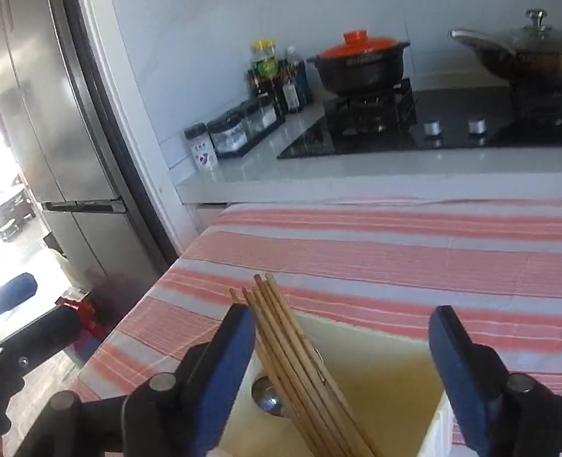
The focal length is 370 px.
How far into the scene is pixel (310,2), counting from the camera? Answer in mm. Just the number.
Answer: 982
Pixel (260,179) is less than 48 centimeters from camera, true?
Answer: Nope
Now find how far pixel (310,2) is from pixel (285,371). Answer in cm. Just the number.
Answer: 108.9
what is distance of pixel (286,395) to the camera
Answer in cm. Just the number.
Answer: 26.1
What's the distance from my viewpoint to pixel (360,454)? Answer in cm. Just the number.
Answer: 21.5
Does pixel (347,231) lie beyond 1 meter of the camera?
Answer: Nope
